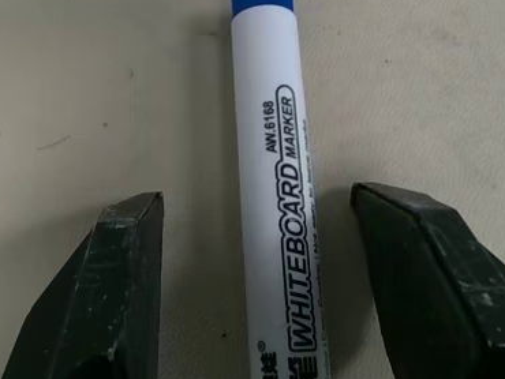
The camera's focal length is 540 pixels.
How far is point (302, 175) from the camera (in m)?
0.10
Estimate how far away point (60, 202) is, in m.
0.12
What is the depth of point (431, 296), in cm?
7.1
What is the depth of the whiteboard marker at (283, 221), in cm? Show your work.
Physical size ≈ 1.3 cm
Edges: (242, 224), (316, 220)
Apparent size = √((316 - 242)² + (224 - 220)²) = 74 px
Distance = focal length · physical size / apparent size = 540 · 1.3 / 74 = 9.5 cm
